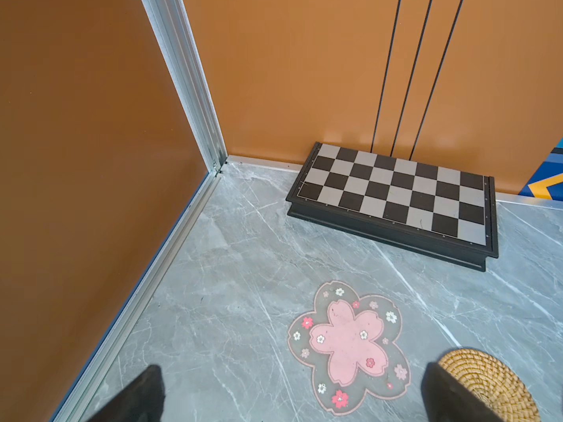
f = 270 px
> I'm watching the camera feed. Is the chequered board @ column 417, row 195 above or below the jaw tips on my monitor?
above
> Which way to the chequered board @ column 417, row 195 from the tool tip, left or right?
right
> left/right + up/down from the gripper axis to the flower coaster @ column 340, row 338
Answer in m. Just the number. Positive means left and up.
-0.061, -0.190
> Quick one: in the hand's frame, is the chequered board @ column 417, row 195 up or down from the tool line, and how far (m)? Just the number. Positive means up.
-0.064
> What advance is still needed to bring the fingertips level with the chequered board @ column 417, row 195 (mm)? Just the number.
350
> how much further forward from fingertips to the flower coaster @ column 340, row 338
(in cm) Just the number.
18.8
